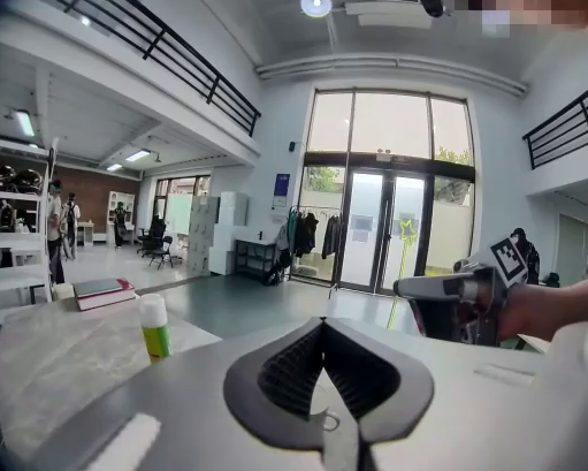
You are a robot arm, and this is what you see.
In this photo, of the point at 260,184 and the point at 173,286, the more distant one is the point at 260,184.
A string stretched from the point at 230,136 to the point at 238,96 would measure 103 centimeters.
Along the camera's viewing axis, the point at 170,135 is 283 centimeters out.
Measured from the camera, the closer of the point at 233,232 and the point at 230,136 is the point at 230,136.
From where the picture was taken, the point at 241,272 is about 370 centimeters away.
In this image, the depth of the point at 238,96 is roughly 296 centimeters.
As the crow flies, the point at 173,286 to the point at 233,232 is 146 centimeters.
